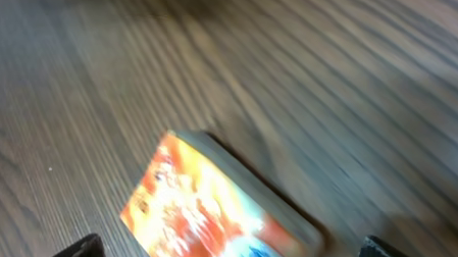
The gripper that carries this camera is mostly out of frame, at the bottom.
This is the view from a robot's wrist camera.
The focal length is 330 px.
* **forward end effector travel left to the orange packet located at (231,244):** 1 inch
